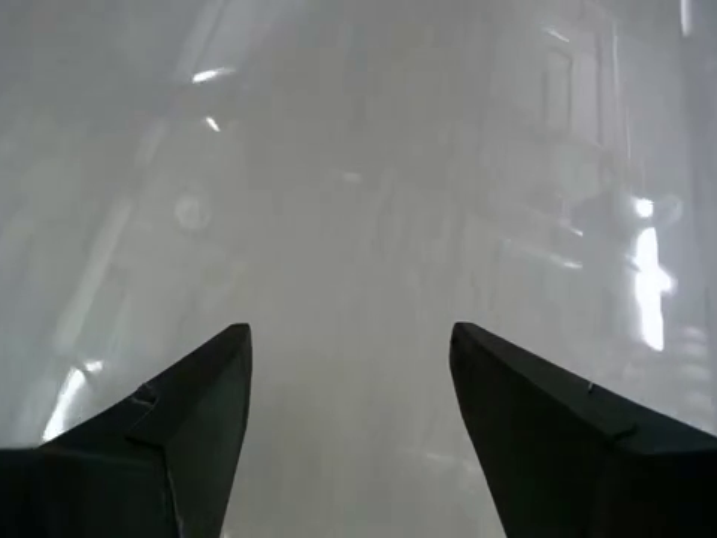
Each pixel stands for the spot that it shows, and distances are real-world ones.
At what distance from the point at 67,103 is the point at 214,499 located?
5.80 inches

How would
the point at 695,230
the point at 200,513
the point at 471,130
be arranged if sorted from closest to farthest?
the point at 200,513 → the point at 471,130 → the point at 695,230

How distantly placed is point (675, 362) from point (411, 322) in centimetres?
14.1

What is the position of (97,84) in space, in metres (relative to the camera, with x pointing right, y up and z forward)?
(-0.093, 0.066, 0.166)

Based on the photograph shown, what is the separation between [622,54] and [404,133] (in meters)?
0.181

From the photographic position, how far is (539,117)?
0.843 ft

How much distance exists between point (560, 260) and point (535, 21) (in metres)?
0.145

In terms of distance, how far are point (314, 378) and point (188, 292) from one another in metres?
0.051

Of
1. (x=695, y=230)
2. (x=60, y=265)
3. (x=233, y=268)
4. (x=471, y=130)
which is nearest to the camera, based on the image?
(x=60, y=265)

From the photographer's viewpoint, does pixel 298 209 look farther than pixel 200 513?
Yes

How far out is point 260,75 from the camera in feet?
0.640

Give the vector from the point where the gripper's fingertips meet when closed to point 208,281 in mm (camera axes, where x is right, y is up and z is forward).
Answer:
(-52, 14, 51)

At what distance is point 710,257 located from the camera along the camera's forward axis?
27.7 cm

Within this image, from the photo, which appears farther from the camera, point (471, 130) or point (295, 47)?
point (471, 130)

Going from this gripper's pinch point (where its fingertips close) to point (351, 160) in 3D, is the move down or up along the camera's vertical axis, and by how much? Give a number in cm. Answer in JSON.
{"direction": "up", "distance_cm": 6.2}

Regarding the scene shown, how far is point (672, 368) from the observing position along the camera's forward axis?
0.784 feet

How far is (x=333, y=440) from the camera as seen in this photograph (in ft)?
0.535

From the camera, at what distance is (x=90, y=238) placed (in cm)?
14.9

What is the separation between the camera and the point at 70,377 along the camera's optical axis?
0.446ft

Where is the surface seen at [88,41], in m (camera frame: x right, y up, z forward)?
(-0.099, 0.084, 0.169)

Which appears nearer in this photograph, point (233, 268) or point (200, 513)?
point (200, 513)

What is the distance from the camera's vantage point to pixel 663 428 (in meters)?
0.068

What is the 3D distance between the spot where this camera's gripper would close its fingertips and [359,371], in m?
0.067

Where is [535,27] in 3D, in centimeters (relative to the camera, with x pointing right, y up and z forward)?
(9.9, 13.6, 28.1)

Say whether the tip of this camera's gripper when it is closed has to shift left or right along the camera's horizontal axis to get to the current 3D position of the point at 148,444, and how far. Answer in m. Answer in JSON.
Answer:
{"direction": "left", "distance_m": 0.026}

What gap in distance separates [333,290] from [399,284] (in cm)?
2.8

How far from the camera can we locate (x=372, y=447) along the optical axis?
0.168 meters
